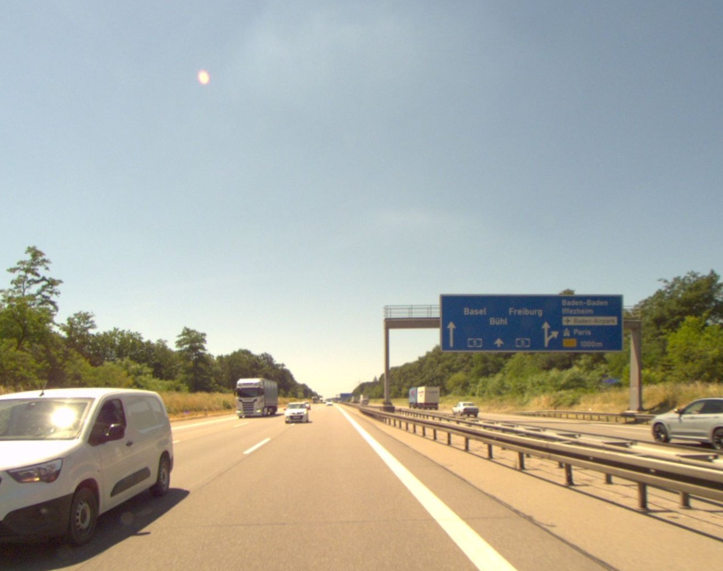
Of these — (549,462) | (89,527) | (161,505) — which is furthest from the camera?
(549,462)

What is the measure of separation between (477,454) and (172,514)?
9377 millimetres

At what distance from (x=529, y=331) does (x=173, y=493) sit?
36510 millimetres

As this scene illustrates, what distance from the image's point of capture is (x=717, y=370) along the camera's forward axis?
51.1 m

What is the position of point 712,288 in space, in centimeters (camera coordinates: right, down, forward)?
(3984, 94, 6300)

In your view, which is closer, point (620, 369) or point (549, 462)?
point (549, 462)

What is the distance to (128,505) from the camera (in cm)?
631

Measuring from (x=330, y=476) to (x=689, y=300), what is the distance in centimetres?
6359

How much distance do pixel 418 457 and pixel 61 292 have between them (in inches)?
1941

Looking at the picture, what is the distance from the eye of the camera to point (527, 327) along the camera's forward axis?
4134 centimetres

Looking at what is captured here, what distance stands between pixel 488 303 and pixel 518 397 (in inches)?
1459

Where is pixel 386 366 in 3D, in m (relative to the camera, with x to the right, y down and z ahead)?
(1.81, 6.37, 40.13)

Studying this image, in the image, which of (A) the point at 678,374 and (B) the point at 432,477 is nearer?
(B) the point at 432,477

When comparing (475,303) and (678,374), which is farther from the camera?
(678,374)

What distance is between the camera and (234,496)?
8.32 m

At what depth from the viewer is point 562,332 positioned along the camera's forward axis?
4140 centimetres

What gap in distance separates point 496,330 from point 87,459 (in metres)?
38.1

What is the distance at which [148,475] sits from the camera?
7.19 meters

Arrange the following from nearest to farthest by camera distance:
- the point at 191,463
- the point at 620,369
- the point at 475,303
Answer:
the point at 191,463 → the point at 475,303 → the point at 620,369

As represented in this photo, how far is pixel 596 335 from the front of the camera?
41.6m

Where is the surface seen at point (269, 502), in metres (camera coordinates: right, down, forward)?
(-1.50, 3.49, 7.72)

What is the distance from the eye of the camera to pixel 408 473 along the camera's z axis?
10.6 metres

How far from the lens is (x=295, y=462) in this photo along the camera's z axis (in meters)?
12.7
